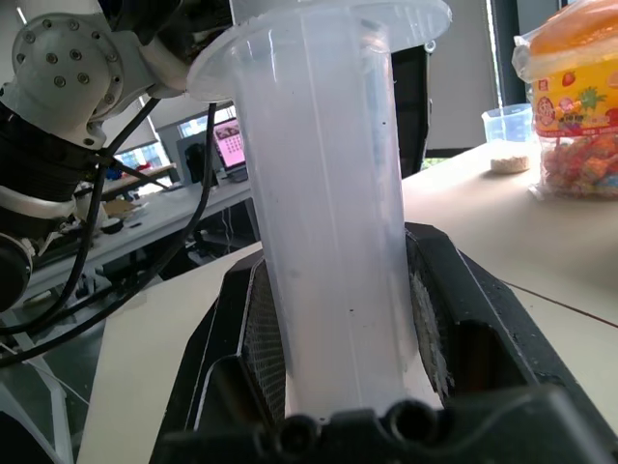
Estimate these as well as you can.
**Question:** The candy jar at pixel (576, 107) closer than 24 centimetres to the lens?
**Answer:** no

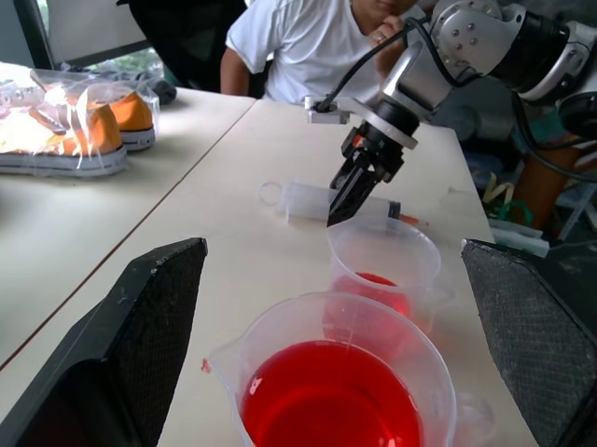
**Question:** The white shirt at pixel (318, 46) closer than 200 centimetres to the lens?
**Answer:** yes

